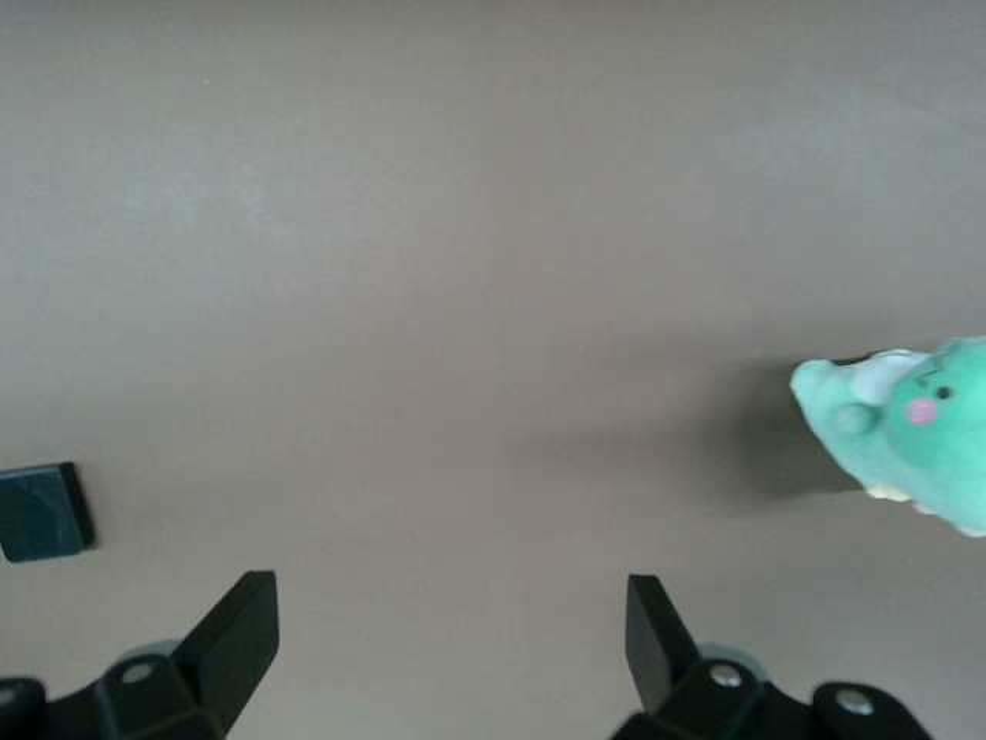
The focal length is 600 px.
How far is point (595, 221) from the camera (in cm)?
49.2
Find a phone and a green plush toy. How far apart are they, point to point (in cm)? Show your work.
Phone: pixel (42, 514), depth ≈ 52.9 cm
Green plush toy: pixel (909, 433), depth ≈ 38.1 cm
Difference across the image ≈ 68.0 cm
Depth difference = 52.9 − 38.1 = 14.8 cm
Total distance = √(difference across the image² + depth difference²) = √(68.0² + 14.8²) = 69.6 cm
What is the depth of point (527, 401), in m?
0.523
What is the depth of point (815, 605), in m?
0.563
